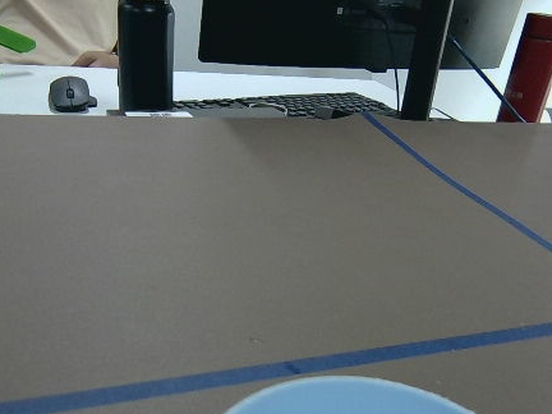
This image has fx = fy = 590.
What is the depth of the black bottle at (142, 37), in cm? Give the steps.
Actual size: about 6.8 cm
Edges: (118, 37), (173, 37)
Size in the image = 173 - 118 = 55 px
Distance = focal length * actual size / size in the image = 590 * 6.8 / 55 = 72.9 cm
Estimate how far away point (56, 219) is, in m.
0.38
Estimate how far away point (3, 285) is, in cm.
30.7
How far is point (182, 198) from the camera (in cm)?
43.2
